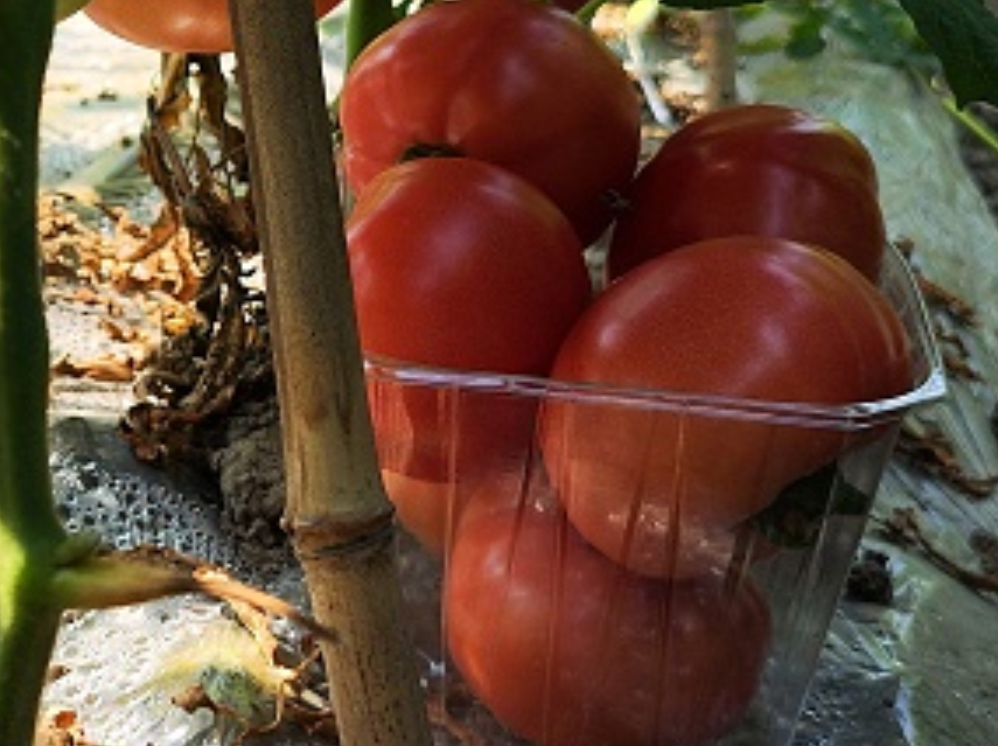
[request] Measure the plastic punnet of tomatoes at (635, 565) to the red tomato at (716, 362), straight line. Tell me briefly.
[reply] Roughly 5.5 centimeters.
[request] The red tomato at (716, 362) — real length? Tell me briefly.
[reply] Roughly 9.1 centimeters at its longest.
